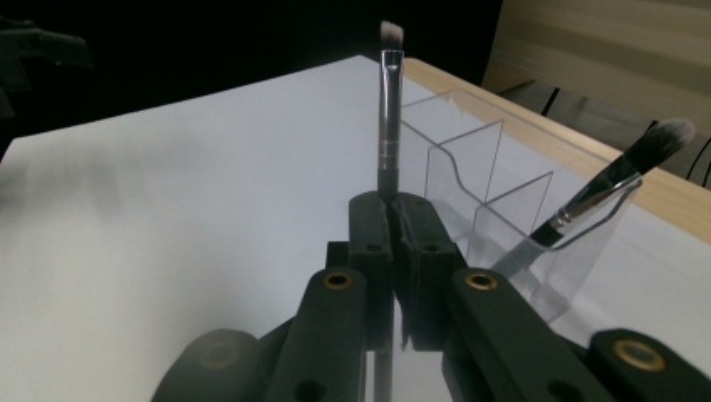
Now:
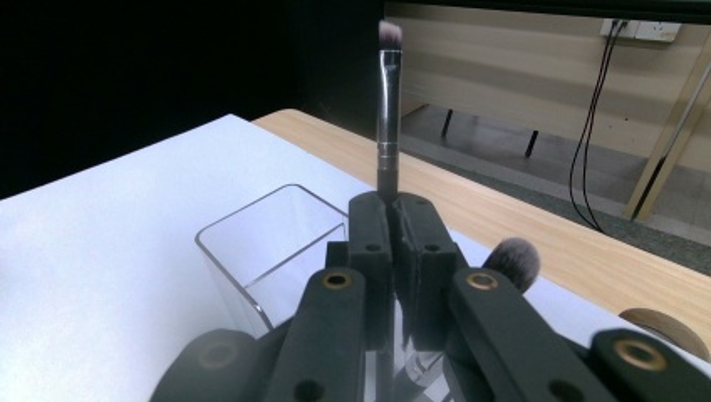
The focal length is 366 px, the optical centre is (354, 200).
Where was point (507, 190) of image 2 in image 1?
hidden
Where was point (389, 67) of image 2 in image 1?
moved
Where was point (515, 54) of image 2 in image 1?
[650, 31]
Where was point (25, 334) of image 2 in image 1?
[225, 191]
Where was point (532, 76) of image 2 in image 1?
[665, 58]
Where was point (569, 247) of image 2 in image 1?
[686, 204]
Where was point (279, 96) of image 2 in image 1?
hidden
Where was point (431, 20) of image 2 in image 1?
out of view
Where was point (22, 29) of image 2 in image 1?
out of view
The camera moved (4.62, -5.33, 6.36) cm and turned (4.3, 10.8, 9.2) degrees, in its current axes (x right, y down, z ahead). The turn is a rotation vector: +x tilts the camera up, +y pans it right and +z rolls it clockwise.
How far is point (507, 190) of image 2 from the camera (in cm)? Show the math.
Same point in image 1: hidden, so can't triangulate
Depth ~ 146.1 cm
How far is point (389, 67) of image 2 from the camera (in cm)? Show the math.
Same point in image 1: it moved, so can't triangulate
Depth ~ 10.0 cm
